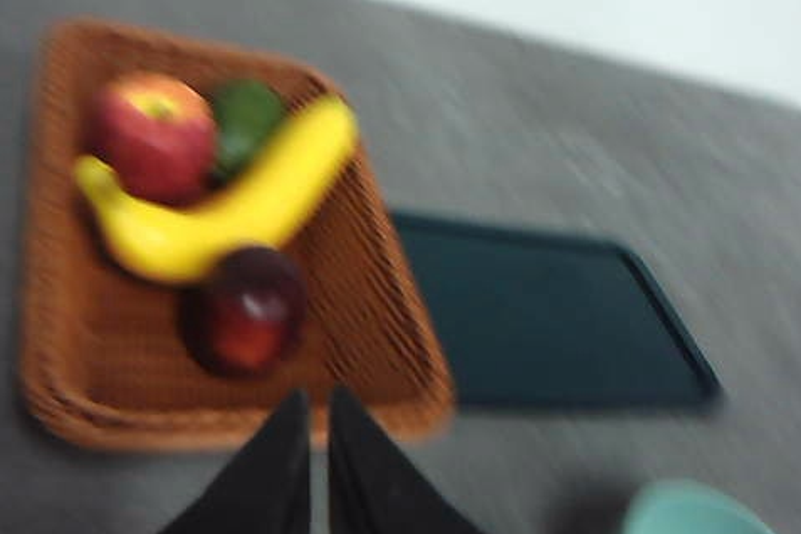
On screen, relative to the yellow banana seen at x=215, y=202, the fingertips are lower.
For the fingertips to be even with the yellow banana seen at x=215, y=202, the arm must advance 29.0 centimeters.
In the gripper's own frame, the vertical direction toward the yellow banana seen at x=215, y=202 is down.
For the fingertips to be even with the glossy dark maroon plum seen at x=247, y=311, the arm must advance 21.1 centimeters.
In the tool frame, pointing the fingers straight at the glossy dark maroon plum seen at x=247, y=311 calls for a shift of 3.4 centimeters to the left and 8.9 centimeters down.
